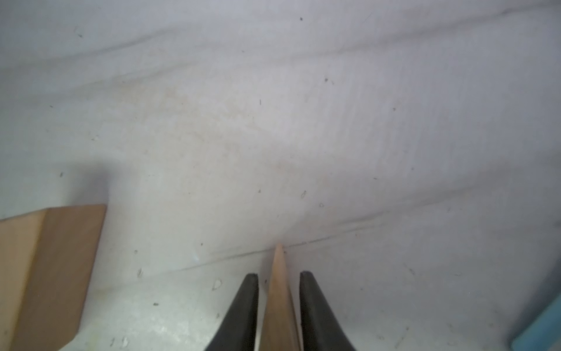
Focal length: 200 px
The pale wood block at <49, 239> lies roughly 10.1 centimetres from the fingertips.
